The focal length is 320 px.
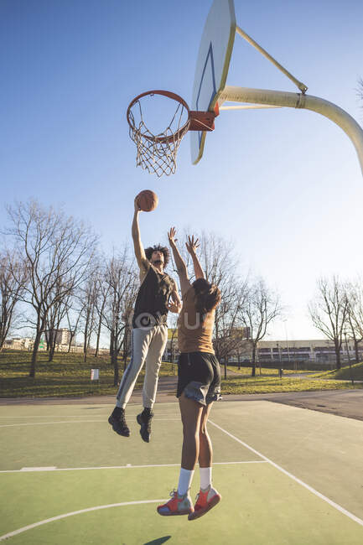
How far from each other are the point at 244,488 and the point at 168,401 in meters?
13.3

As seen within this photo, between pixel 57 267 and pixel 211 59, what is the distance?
2498 centimetres

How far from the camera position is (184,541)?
324 centimetres

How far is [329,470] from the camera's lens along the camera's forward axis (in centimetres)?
542

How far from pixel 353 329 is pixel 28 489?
44.3m

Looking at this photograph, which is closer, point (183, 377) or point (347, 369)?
point (183, 377)

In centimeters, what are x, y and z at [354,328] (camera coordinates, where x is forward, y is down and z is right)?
(4128, 719, 2229)

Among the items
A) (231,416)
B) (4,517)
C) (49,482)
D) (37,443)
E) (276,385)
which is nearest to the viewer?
(4,517)

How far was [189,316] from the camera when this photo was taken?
321 centimetres

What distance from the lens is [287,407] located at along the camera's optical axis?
13812mm

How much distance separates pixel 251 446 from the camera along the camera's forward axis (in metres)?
7.17

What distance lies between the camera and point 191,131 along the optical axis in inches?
219

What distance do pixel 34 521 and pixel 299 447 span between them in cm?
552

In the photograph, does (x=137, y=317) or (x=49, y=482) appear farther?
(x=49, y=482)

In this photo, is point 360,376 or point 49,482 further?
point 360,376

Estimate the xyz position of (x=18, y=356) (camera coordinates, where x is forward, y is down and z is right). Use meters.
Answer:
(32.72, 8.62, -16.63)

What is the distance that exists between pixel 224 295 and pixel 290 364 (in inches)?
1430

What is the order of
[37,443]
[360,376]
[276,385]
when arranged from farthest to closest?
[360,376] → [276,385] → [37,443]

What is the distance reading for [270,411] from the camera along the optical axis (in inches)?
504

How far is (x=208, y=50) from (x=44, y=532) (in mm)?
6476

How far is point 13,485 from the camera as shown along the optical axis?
4844mm

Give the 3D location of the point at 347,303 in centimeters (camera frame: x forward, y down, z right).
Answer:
(4191, 401, 2174)

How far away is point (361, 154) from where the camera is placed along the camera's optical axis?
12.7 ft
